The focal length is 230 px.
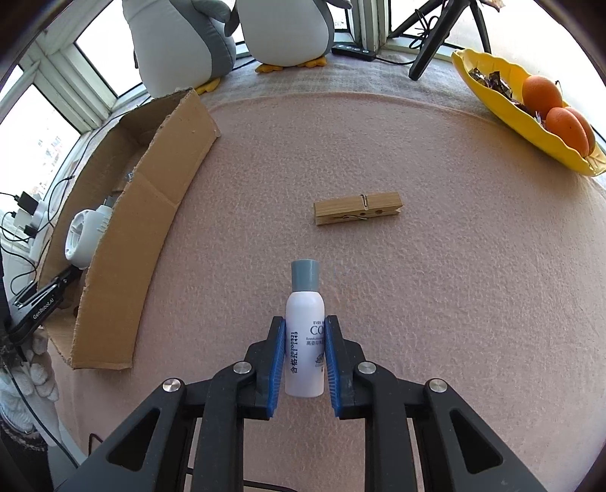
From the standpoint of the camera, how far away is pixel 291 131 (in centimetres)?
19.4

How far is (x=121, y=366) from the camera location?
136 mm

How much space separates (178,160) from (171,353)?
0.518 ft

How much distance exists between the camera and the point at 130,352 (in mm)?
147

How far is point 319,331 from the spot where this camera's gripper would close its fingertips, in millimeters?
21

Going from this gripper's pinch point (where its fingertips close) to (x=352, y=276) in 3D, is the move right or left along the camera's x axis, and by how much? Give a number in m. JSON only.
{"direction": "right", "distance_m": 0.029}

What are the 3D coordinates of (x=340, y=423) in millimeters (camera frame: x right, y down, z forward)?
(22, 97, 117)

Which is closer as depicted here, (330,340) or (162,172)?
(330,340)

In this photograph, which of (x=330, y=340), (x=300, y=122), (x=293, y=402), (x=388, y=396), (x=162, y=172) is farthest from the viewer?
(x=300, y=122)

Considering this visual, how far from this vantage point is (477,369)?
0.11 metres

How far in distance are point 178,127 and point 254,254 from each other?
12.9 centimetres

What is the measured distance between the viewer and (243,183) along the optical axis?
18.3cm

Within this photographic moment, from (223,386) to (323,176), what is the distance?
0.511ft

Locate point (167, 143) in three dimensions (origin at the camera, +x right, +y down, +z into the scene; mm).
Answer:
(-109, -96, 146)

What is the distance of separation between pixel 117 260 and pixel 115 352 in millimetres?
74

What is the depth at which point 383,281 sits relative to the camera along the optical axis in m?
0.14

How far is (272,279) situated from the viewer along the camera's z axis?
0.15 m

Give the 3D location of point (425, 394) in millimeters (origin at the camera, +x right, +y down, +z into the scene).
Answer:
(41, 45, 63)

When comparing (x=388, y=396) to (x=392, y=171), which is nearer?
(x=388, y=396)

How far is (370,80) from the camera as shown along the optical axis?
8.26 inches

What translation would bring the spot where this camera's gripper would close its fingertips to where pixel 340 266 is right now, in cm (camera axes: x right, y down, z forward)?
(2.2, -3.4, 1.8)

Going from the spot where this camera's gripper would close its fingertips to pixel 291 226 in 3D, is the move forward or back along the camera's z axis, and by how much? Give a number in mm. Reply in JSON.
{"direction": "forward", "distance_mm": 33}

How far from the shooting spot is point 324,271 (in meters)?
0.15

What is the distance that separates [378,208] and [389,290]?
0.05 meters

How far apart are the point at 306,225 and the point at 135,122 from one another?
0.27 metres

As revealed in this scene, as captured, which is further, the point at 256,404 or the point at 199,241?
the point at 199,241

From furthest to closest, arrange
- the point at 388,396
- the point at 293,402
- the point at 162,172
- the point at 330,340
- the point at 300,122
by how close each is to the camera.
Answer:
the point at 300,122
the point at 162,172
the point at 293,402
the point at 330,340
the point at 388,396
